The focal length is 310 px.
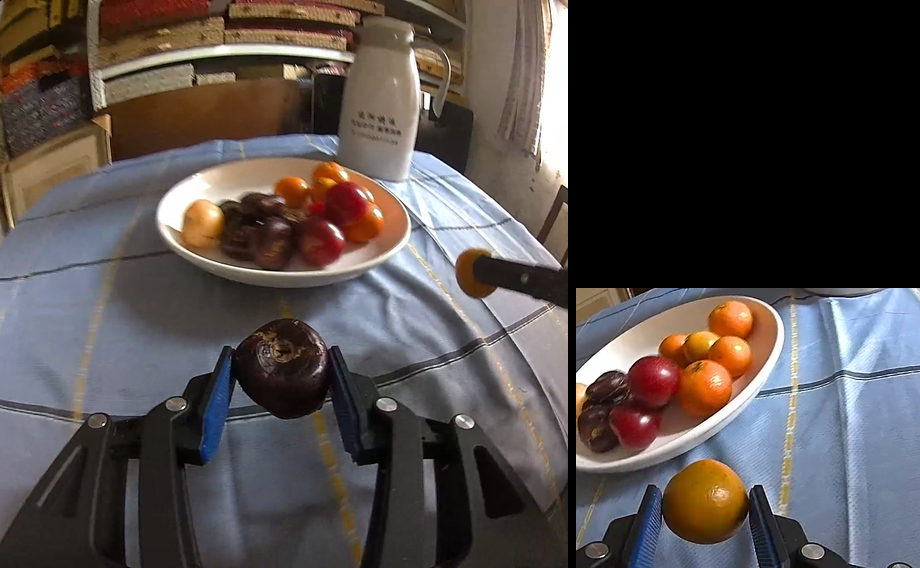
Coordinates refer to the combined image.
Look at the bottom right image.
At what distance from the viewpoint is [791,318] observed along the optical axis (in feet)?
1.054

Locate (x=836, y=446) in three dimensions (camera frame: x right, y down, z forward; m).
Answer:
(0.059, 0.012, 0.196)

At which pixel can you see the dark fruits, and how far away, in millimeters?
(598,427), 232 millimeters

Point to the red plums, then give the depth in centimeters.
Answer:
[654, 382], 20.4 centimeters

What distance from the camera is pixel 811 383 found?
244 mm

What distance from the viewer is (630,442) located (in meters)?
0.218

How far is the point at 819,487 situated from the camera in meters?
0.180

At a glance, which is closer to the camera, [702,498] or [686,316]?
[702,498]

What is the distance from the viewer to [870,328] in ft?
0.886

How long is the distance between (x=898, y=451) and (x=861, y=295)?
227 mm

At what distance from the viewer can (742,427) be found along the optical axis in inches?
9.19

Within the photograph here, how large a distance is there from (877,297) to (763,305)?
0.141 meters

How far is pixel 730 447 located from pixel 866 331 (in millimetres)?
174

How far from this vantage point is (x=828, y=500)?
0.172 m

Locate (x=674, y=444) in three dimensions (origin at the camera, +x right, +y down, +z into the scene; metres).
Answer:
(-0.046, 0.010, 0.189)

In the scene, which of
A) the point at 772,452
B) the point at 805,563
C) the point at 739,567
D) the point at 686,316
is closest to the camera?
the point at 805,563

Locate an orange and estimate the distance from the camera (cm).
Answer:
[705,508], 11.0 cm

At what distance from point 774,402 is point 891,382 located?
9.7 centimetres

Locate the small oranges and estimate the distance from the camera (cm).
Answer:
[705,386], 21.9 cm

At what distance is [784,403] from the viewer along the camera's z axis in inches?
9.44

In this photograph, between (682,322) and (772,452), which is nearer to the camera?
(772,452)
